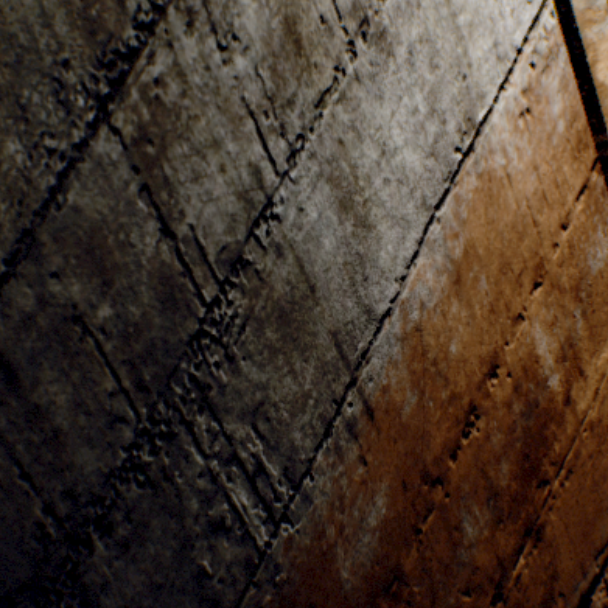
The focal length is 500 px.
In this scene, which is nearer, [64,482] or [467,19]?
[64,482]

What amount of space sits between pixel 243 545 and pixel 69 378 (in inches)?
15.8

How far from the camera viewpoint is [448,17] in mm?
883

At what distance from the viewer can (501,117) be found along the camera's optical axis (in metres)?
0.93

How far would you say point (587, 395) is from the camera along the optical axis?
1.05 metres

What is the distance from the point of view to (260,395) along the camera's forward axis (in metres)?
0.84

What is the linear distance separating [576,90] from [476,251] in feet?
1.29

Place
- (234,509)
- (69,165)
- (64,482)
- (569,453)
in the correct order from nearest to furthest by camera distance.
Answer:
(69,165)
(64,482)
(234,509)
(569,453)

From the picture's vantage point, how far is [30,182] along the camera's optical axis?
70 centimetres

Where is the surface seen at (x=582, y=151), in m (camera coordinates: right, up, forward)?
(0.57, 0.31, 0.99)

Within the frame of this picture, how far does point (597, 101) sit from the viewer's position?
0.95 meters

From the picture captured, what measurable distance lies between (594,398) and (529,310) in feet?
0.91

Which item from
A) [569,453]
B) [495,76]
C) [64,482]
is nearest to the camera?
[64,482]

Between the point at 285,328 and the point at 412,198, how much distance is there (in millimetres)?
330

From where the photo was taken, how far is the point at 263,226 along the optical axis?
2.69 feet

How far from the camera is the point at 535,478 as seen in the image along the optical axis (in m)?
1.03

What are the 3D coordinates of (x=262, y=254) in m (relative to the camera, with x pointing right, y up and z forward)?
(-0.07, 0.08, 0.82)

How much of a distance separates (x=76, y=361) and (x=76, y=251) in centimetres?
16

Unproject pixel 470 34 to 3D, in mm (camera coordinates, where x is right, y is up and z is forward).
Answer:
(306, 490, 898)

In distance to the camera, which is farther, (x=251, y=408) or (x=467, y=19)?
(x=467, y=19)

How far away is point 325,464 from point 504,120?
0.73 metres

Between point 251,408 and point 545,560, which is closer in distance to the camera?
point 251,408

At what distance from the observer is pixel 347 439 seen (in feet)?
2.94
